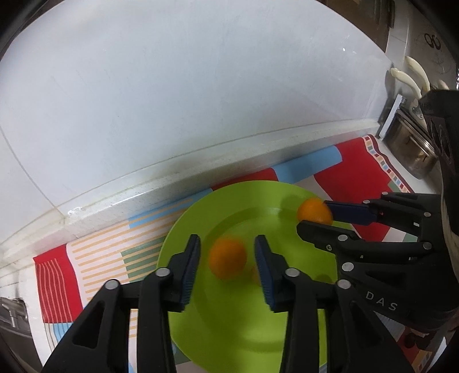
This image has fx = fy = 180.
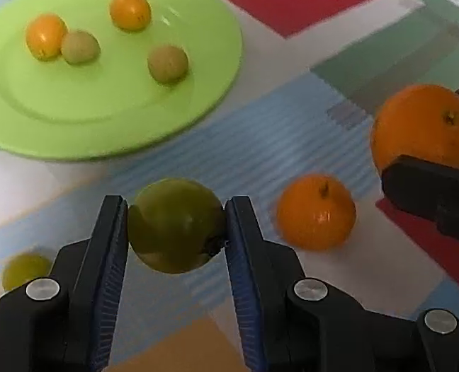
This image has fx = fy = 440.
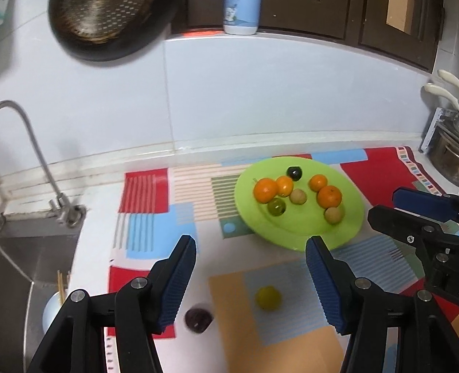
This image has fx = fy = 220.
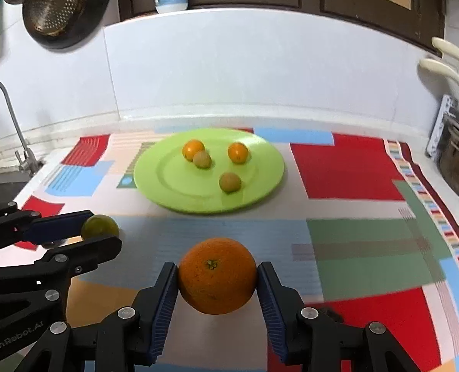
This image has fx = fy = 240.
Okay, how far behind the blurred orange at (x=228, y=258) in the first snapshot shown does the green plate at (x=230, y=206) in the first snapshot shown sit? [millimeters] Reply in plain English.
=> The front-to-back separation from the blurred orange at (x=228, y=258) in the first snapshot shown back to the green plate at (x=230, y=206) in the first snapshot shown is 49 millimetres.
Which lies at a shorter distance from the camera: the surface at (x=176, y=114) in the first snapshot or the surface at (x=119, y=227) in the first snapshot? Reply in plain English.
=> Comparing the surface at (x=176, y=114) in the first snapshot with the surface at (x=119, y=227) in the first snapshot, the nearer to the camera is the surface at (x=176, y=114) in the first snapshot.
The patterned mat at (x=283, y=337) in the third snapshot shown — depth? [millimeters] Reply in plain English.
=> The depth of the patterned mat at (x=283, y=337) in the third snapshot shown is 203 millimetres.
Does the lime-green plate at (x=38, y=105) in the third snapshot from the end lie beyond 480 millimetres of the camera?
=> No
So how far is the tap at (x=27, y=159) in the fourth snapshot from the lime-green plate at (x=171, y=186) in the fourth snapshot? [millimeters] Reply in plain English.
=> Going straight from the tap at (x=27, y=159) in the fourth snapshot to the lime-green plate at (x=171, y=186) in the fourth snapshot covers 380 millimetres.
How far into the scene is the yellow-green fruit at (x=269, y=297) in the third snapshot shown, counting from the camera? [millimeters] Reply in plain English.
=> Relative to the camera, the yellow-green fruit at (x=269, y=297) in the third snapshot shown sits at a depth of 223 millimetres.
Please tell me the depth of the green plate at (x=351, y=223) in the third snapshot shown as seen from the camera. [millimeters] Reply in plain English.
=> From the lens, the green plate at (x=351, y=223) in the third snapshot shown is about 305 millimetres away.
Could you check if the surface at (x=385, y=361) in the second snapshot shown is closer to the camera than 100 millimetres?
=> Yes
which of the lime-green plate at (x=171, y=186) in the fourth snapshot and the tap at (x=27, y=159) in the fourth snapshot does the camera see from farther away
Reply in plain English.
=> Out of the lime-green plate at (x=171, y=186) in the fourth snapshot and the tap at (x=27, y=159) in the fourth snapshot, the one further from the camera is the tap.
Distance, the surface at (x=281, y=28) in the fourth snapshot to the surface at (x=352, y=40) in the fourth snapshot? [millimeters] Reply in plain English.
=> The 3D distance between the surface at (x=281, y=28) in the fourth snapshot and the surface at (x=352, y=40) in the fourth snapshot comes to 136 millimetres.
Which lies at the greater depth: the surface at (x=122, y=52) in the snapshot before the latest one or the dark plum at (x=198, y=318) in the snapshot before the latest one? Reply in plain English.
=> Between the dark plum at (x=198, y=318) in the snapshot before the latest one and the surface at (x=122, y=52) in the snapshot before the latest one, the one that lies farther from the camera is the surface at (x=122, y=52) in the snapshot before the latest one.
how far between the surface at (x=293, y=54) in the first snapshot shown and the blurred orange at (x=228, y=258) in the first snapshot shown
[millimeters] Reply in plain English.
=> The surface at (x=293, y=54) in the first snapshot shown and the blurred orange at (x=228, y=258) in the first snapshot shown sit about 212 millimetres from each other.
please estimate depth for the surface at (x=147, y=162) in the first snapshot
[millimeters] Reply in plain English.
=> The surface at (x=147, y=162) in the first snapshot is at a depth of 161 millimetres.
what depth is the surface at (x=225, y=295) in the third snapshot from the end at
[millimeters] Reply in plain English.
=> The distance between the camera and the surface at (x=225, y=295) in the third snapshot from the end comes out to 209 millimetres.
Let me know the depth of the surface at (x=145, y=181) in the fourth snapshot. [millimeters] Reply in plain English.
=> The surface at (x=145, y=181) in the fourth snapshot is at a depth of 309 millimetres.
